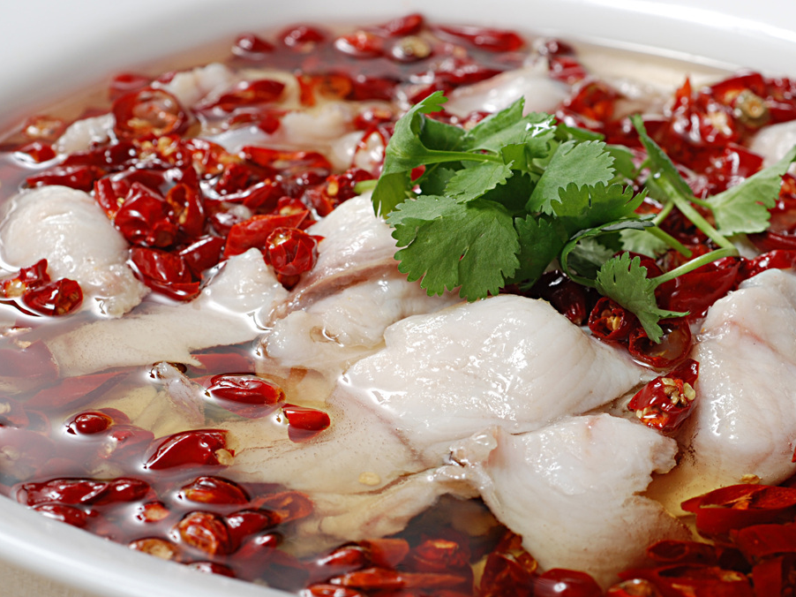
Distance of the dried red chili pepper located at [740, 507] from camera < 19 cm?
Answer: No.
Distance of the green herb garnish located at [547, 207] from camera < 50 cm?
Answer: Yes.
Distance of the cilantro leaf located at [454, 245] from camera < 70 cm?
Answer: Yes.
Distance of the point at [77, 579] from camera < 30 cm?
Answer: Yes.
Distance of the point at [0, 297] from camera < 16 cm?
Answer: No.
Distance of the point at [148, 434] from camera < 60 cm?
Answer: Yes.
